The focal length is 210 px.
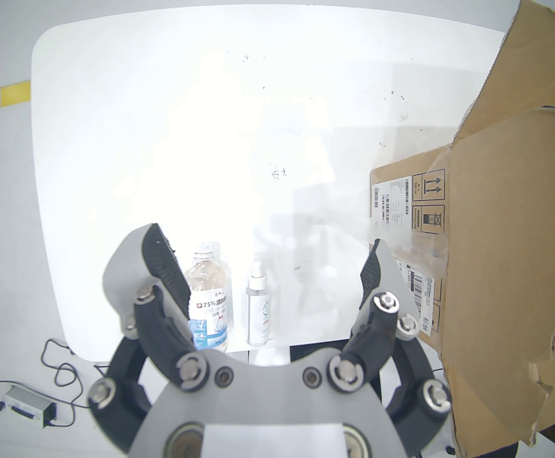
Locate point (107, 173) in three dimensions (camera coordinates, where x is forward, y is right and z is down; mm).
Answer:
(326, -265, -94)

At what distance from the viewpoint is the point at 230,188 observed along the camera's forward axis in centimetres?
34.4

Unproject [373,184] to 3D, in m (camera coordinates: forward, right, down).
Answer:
(0.349, 0.178, -0.079)

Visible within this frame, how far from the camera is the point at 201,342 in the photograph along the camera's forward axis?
30.1 cm

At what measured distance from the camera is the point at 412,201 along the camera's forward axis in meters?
0.26

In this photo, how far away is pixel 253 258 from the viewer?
1.183ft

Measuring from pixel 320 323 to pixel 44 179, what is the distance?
539 millimetres

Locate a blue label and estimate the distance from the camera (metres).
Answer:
[207,299], 0.301 metres

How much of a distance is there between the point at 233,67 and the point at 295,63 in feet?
0.33

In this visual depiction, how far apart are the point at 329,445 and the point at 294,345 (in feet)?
1.24

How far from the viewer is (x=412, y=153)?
1.182 feet

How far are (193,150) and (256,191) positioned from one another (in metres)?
0.12

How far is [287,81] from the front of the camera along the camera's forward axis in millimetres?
332

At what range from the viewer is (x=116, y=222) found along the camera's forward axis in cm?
33.6

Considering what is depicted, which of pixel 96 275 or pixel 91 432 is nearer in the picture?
pixel 96 275

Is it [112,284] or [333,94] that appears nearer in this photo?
[112,284]

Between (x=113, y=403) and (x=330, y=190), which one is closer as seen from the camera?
(x=113, y=403)

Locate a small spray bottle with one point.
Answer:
[257, 309]

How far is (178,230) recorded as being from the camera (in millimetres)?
345
